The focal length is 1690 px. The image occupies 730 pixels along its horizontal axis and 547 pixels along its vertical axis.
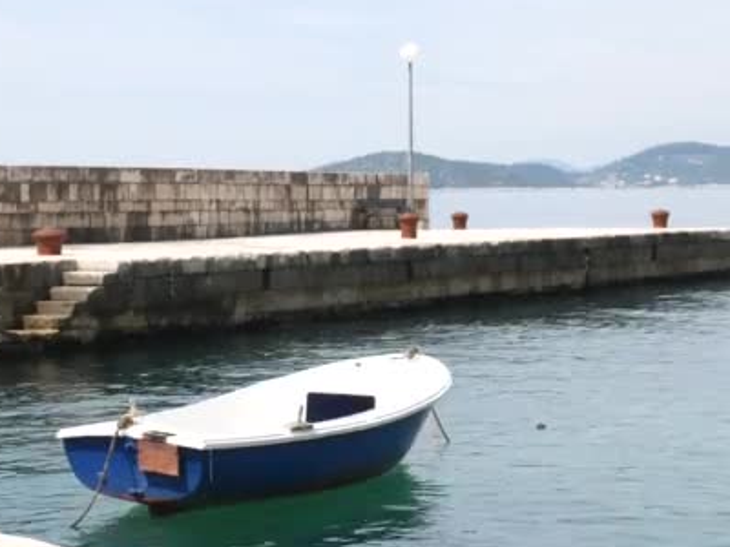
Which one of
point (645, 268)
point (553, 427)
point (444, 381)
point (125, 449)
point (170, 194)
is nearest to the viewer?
point (125, 449)

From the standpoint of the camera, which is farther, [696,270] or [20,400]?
[696,270]

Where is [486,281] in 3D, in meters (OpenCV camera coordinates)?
(2.40, 0.16, 33.45)

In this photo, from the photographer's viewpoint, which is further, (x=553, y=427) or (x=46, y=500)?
(x=553, y=427)

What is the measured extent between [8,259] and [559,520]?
1310 centimetres

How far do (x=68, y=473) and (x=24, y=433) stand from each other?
2501 mm

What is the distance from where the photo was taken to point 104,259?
2445 cm

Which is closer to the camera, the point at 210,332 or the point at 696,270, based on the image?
the point at 210,332

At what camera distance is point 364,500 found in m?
13.4

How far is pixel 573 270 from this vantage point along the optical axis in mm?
36378

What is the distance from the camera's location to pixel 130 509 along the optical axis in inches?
503

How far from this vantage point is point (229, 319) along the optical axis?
86.9 ft

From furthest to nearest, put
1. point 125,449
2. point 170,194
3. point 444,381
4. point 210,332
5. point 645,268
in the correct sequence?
1. point 645,268
2. point 170,194
3. point 210,332
4. point 444,381
5. point 125,449

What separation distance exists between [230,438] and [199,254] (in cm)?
1526

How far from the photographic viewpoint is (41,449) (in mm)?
15585

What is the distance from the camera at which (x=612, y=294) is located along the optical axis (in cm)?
3620

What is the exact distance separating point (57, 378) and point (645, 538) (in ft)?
33.9

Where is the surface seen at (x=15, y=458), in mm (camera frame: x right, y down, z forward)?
(-3151, 1672, 15095)

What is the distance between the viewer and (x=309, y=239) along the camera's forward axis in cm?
3382

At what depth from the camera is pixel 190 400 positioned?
19177mm

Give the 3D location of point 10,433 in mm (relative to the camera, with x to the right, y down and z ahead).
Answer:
(-3532, 1591, 16658)

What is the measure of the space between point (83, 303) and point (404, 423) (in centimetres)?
1051

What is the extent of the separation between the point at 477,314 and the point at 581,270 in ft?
20.8
